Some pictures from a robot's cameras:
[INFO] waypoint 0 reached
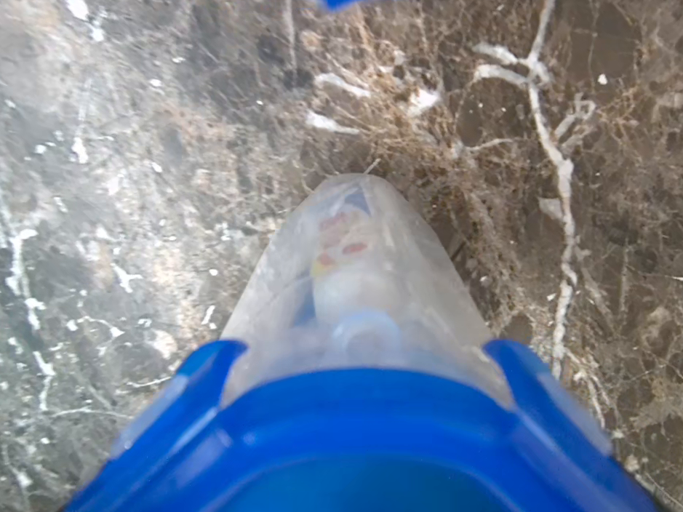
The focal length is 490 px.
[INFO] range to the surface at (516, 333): 0.239 m
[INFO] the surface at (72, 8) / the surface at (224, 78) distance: 0.067 m
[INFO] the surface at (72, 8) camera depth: 0.197 m
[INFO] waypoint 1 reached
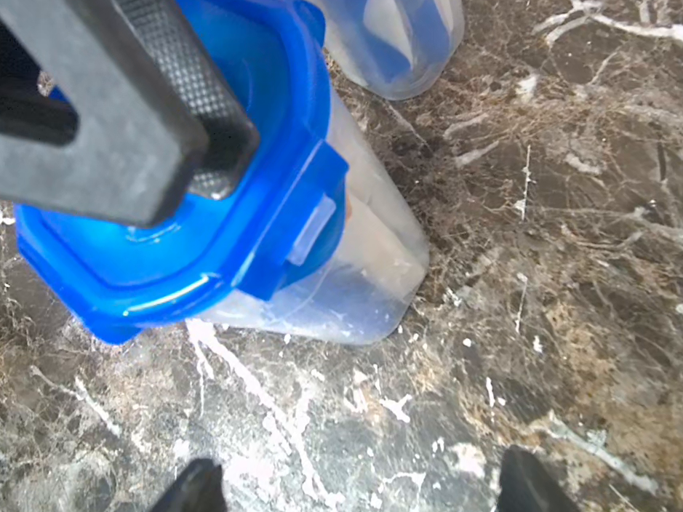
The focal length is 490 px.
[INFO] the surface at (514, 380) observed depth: 0.210 m
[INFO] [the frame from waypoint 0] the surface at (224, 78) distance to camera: 0.204 m
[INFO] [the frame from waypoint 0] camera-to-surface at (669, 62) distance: 0.195 m
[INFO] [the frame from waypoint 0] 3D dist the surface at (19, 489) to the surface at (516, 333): 0.271 m
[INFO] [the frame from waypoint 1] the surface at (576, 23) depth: 0.232 m
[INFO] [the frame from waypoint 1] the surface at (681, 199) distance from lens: 0.200 m
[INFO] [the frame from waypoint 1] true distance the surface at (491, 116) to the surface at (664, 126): 0.076 m
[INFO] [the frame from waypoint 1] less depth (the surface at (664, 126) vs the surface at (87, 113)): the surface at (87, 113)
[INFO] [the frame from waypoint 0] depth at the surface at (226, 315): 0.241 m
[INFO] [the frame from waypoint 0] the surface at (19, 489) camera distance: 0.279 m
